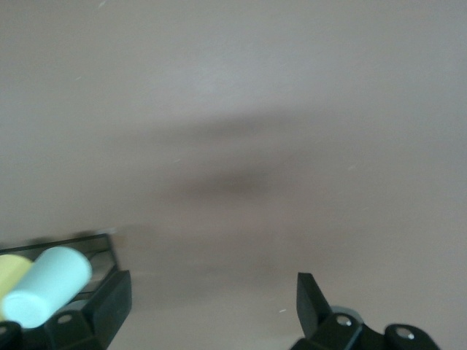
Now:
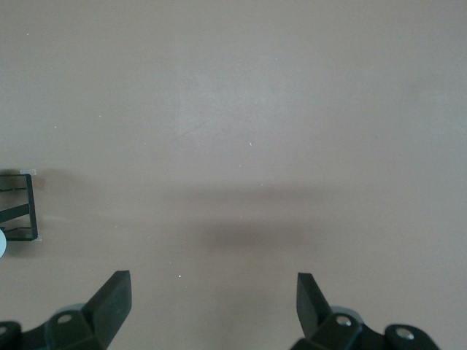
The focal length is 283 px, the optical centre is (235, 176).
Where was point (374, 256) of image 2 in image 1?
out of view
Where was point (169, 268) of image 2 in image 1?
[272, 303]
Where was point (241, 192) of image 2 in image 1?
[344, 218]
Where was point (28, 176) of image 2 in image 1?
[107, 235]
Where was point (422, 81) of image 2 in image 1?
out of view
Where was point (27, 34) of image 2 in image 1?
[78, 78]
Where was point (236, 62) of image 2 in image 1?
[331, 75]
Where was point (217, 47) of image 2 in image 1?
[307, 60]
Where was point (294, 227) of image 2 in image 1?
[402, 245]
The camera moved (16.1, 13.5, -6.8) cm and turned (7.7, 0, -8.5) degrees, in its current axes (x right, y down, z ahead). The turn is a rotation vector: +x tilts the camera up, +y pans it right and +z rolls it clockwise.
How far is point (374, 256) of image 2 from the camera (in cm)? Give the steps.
Match in image 1: out of view, so can't triangulate
Estimated depth ≈ 55.7 cm
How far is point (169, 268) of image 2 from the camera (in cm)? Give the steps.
Match in image 1: (272, 303)
Lens distortion: small
Without the rotation = (272, 303) rotated by (-7.7, 0, 8.5) degrees = (251, 356)
Shift in y = 356 - 268 = 88 px
Pixels from centre = 356 - 176 = 180 px
Depth = (focal length * move down - pixels from centre * move ahead) / shift = (283 * 13.5 - 180 * (-6.8)) / 88 = (3820.5 - (-1224)) / 88 = 5044.5 / 88 = 57.3 cm
